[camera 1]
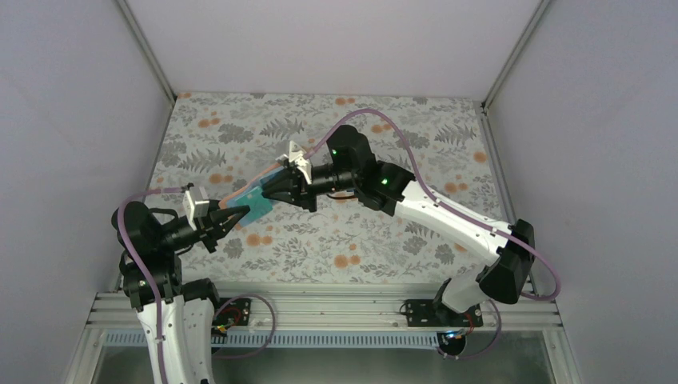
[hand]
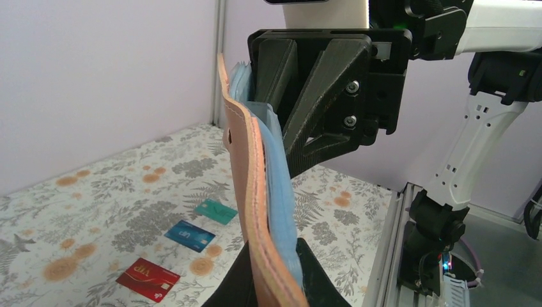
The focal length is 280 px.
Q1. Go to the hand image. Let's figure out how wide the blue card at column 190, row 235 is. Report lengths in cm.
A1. 4.6

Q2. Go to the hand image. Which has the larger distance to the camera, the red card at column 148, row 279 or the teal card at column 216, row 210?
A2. teal card

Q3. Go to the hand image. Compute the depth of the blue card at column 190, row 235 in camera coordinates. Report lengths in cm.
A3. 53.9

